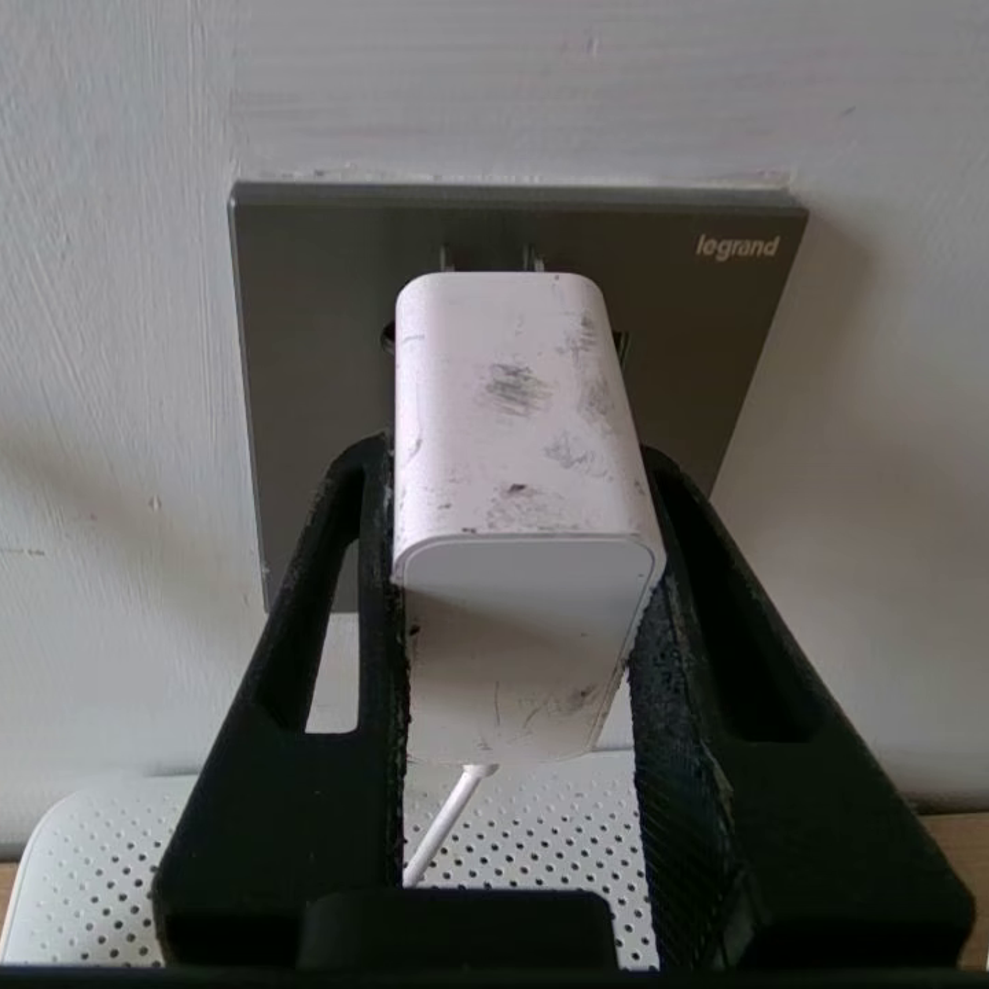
[request] Is the dark grey wall socket at pixel (730,331) or is the white adapter at pixel (511,411) the farther one from the camera?
[reply] dark grey wall socket
[request] Do you know how wide the white adapter at pixel (511,411) is, in cm?
[reply] 2.9
[request] how long is the white adapter at pixel (511,411) actually, not in the image
I need it in cm.
[reply] 6.8
